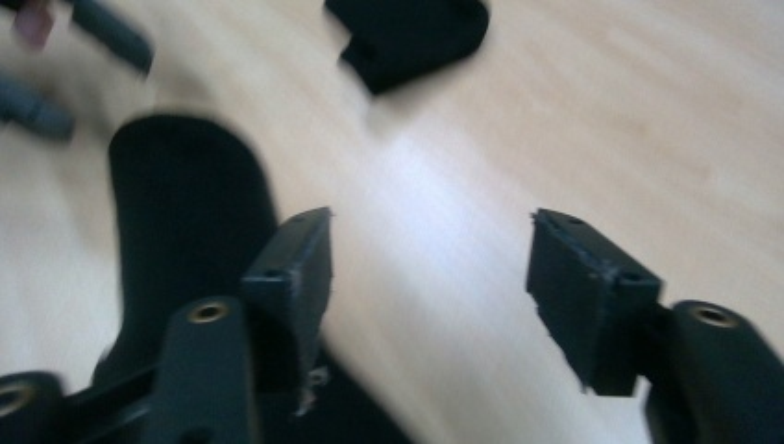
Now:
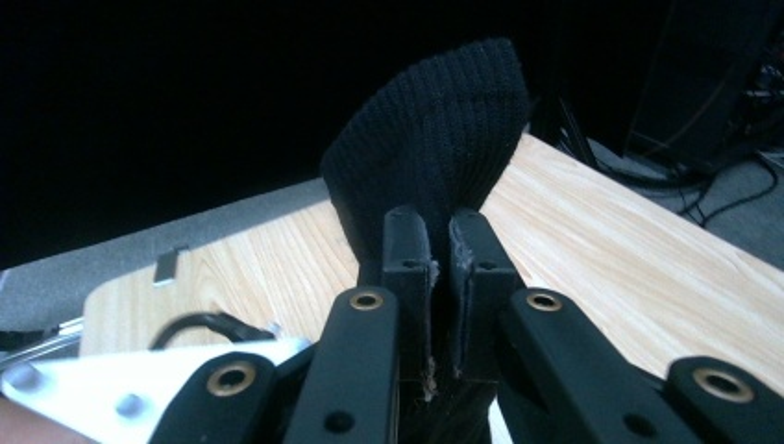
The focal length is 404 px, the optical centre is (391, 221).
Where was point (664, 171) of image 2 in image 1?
out of view
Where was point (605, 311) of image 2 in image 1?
out of view
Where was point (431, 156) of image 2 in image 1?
moved
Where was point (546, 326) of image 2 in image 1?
on the gripper
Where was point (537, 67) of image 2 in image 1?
out of view
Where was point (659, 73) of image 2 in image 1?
out of view
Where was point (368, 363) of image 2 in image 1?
on the gripper
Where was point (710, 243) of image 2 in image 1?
out of view
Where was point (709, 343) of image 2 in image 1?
out of view
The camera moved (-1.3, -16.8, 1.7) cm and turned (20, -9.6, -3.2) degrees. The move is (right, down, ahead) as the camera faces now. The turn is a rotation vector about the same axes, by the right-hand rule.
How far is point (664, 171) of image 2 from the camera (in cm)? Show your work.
In image 1: out of view, so can't triangulate
Depth: about 140.9 cm
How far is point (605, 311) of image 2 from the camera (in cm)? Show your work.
In image 1: out of view, so can't triangulate
Depth: about 35.1 cm
